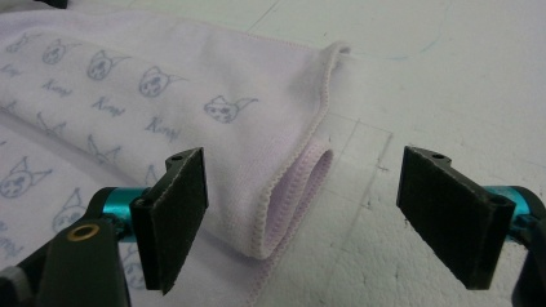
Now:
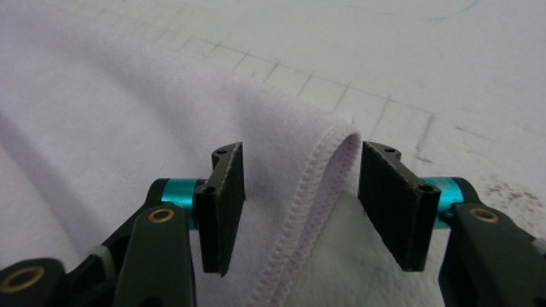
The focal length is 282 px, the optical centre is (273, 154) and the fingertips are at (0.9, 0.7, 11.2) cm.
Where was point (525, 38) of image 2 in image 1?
[468, 74]
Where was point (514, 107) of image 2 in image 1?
[455, 128]
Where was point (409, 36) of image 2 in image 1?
[378, 72]
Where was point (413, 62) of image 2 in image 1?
[379, 92]
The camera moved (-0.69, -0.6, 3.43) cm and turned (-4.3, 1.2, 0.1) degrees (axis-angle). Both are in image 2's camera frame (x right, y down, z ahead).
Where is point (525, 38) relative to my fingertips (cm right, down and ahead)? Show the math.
Same point in image 1: (468, 74)
Lens distortion: small
Corrected for the turn = (468, 74) rotated by (4.3, -1.2, -0.1) degrees = (464, 52)
Disparity in x = 464 − 525 = -61 px
Pixels from centre = 464 − 273 = 191 px
Depth = (focal length × move right − pixels from centre × move ahead) / disparity = (282 × (-0.69) − 191 × 3.43) / (-61) = (-194.58 − 655.13) / (-61) = -849.71 / (-61) = 13.9 cm
Right of the camera ≈ 12.6 cm
Down from the camera ≈ -5.8 cm
Offset = (right, down, depth) − fingertips = (12.6, -5.8, 13.9) − (0.9, 0.7, 11.2) = (11.7, -6.5, 2.7) cm
Is that point where the fingertips would close? no
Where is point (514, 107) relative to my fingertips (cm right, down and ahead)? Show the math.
Same point in image 1: (455, 128)
Lens distortion: small
Corrected for the turn = (455, 128) rotated by (4.3, -1.2, -0.1) degrees = (448, 107)
Disparity in x = 448 − 514 = -66 px
Pixels from centre = 448 − 273 = 175 px
Depth = (focal length × move right − pixels from centre × move ahead) / disparity = (282 × (-0.69) − 175 × 3.43) / (-66) = (-194.58 − 600.25) / (-66) = -794.83 / (-66) = 12.0 cm
Right of the camera = (x − centre x) × depth / focal length = (514 − 273) × 12.0 / 282 = 10.3 cm
Down from the camera = (y − centre y) × depth / focal length = (107 − 154) × 12.0 / 282 = -2.0 cm
Offset = (right, down, depth) − fingertips = (10.3, -2.0, 12.0) − (0.9, 0.7, 11.2) = (9.4, -2.7, 0.8) cm
Is that point where the fingertips would close? no
